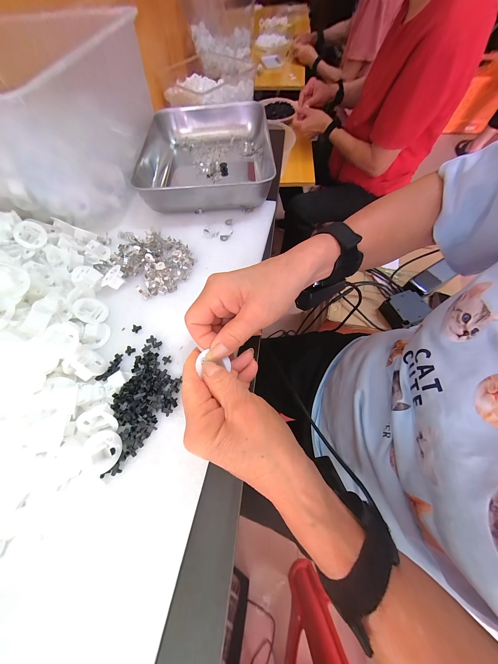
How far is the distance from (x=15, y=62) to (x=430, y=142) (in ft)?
3.342

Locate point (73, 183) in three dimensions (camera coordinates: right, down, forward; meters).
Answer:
(-0.247, -0.209, 0.297)

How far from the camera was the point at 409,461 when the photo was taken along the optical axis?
0.211 meters

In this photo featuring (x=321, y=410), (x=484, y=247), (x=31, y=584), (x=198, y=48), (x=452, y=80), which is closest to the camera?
(x=31, y=584)

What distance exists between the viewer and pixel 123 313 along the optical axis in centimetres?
25.9

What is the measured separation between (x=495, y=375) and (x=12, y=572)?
1.299 feet

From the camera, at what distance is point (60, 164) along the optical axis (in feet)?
0.950

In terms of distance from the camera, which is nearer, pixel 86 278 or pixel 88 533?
pixel 88 533

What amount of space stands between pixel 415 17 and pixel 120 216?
0.769 m

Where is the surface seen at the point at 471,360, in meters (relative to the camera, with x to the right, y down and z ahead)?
(0.184, 0.023, 0.175)

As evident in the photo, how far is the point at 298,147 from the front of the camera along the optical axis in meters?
0.741

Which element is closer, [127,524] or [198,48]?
[127,524]

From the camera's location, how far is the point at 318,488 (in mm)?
144

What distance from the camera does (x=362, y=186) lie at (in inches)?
30.77

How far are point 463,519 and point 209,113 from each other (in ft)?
2.023

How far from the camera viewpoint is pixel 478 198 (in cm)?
20.1

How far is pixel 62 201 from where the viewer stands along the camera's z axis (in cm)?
29.4

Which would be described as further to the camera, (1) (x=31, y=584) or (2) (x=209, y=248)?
(2) (x=209, y=248)

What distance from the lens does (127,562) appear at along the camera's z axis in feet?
0.556

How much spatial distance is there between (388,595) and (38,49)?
29.05 inches

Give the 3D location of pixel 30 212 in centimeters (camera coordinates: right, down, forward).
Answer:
(-30.7, -16.8, 29.7)

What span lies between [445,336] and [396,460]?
0.459ft

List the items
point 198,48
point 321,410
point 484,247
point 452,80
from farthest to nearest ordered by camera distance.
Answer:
point 198,48 → point 452,80 → point 321,410 → point 484,247
